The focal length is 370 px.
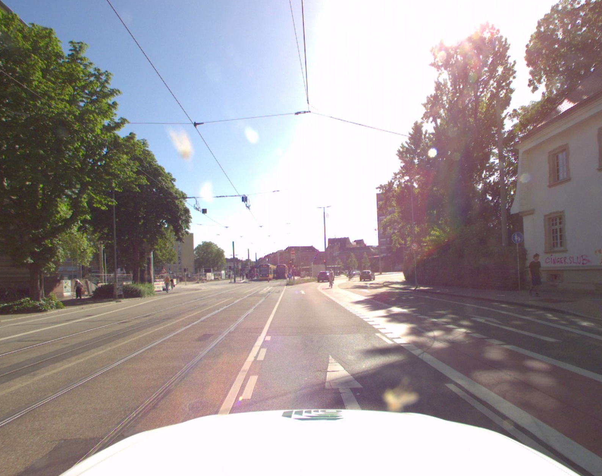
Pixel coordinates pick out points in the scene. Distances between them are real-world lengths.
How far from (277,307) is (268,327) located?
20.3 feet

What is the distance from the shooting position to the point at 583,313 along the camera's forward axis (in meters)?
11.2

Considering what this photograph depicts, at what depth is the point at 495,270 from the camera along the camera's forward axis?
21857 millimetres

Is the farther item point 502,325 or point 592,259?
point 592,259

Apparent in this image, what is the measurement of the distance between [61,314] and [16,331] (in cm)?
665

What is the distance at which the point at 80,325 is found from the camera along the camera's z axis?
41.1 feet

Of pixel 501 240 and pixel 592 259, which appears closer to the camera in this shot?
pixel 592 259

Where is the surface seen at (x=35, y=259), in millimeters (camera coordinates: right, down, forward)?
(-13496, 1163, 18932)

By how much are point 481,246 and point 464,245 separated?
3.97 ft

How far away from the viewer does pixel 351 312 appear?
44.0ft

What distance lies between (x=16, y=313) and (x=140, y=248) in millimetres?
13587

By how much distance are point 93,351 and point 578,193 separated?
19698 mm

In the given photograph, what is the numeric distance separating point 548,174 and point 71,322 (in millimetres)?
22654

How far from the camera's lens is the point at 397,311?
1347cm

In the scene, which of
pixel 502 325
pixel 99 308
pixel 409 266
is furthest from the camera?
pixel 409 266

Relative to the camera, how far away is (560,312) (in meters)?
12.0

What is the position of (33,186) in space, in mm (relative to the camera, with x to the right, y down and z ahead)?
(-12528, -2320, 17697)

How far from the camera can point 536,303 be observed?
13935 millimetres

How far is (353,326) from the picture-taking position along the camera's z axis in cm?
1003

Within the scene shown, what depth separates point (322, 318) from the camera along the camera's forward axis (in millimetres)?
12001

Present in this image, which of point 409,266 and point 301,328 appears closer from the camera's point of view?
point 301,328

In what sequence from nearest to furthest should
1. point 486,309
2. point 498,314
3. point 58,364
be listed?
point 58,364 → point 498,314 → point 486,309

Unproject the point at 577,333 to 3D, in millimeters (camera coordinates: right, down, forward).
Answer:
(6277, 2140, 8075)
